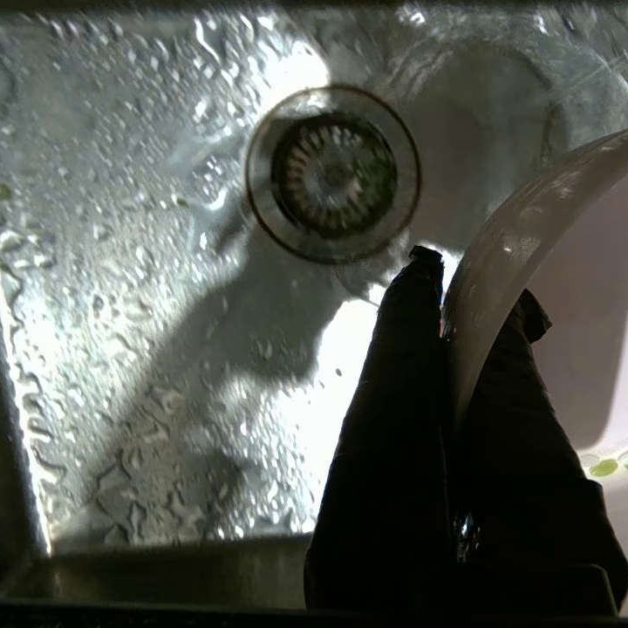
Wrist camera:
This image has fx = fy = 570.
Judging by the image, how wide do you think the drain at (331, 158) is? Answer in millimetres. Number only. 121
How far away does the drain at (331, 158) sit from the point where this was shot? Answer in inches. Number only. 15.9
